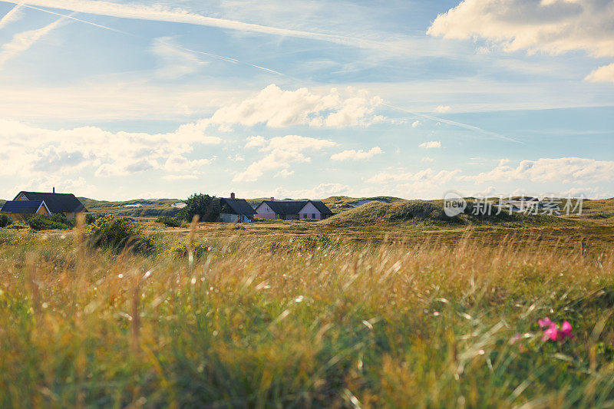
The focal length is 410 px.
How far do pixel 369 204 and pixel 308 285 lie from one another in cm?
3257

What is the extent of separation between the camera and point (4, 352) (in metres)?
3.22

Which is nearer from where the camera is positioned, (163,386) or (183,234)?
(163,386)

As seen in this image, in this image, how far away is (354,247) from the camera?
1227 centimetres

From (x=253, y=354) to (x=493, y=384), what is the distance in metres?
1.77

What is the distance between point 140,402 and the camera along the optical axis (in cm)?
253

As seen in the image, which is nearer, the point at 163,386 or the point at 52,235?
the point at 163,386

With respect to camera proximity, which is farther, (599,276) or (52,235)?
(52,235)

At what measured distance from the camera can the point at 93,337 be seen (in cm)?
332

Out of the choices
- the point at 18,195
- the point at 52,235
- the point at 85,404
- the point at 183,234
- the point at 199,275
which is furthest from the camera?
the point at 18,195

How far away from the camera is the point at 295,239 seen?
15.4m

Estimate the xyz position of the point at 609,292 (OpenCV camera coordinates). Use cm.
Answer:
(460, 134, 626)

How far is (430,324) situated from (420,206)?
2925 centimetres

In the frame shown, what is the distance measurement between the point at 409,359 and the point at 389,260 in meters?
3.41

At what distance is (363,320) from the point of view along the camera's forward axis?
4113 millimetres

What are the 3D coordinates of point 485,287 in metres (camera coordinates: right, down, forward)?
(2.26, 1.05, 5.22)

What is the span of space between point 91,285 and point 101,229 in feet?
28.7

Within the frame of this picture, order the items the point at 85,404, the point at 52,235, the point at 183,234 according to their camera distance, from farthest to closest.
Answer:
the point at 183,234 → the point at 52,235 → the point at 85,404

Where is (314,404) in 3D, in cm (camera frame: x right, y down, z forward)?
(5, 146, 301)

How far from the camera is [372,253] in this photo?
34.0ft

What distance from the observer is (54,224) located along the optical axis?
33.5 m

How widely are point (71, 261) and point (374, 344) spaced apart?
372 inches

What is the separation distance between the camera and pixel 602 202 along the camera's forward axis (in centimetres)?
6512
